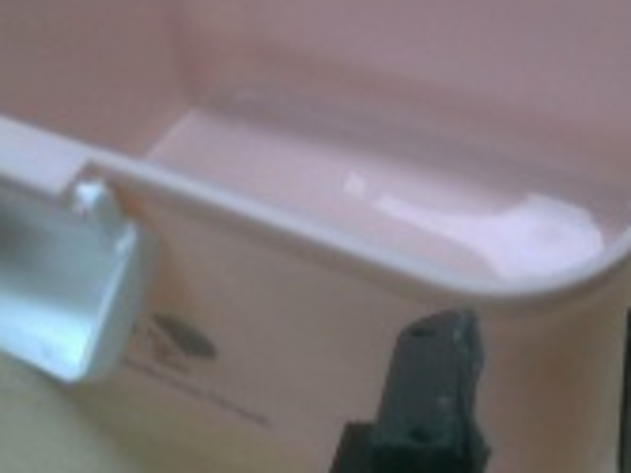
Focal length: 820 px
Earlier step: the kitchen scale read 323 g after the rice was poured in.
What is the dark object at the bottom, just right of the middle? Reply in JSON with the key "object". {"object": "gripper finger"}
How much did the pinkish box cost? Can't tell from the photo.
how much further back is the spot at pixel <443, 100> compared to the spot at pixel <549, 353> 191 mm
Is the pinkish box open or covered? The box is open, and you can see inside it.
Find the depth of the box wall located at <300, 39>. 341 mm
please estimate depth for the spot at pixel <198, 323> 195 mm
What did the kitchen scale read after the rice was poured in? 323 g
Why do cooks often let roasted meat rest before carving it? Resting helps the meat hold on to its juices when it is cut.
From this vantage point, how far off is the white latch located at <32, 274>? 175 mm
